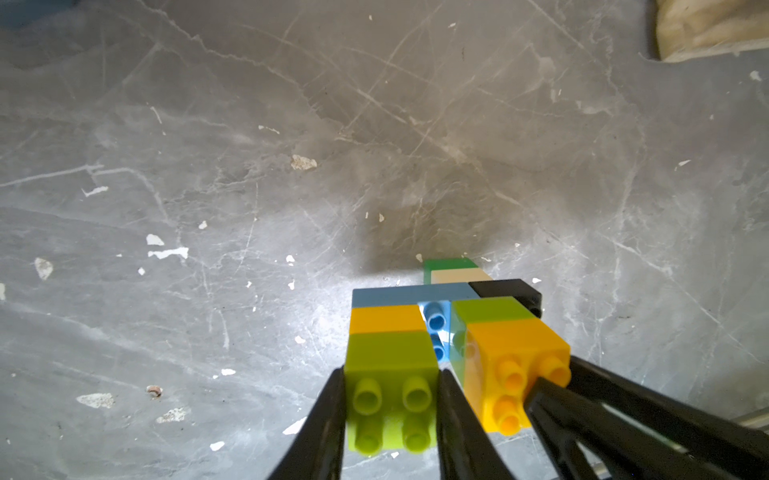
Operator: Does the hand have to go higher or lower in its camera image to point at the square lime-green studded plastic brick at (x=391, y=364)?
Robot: Up
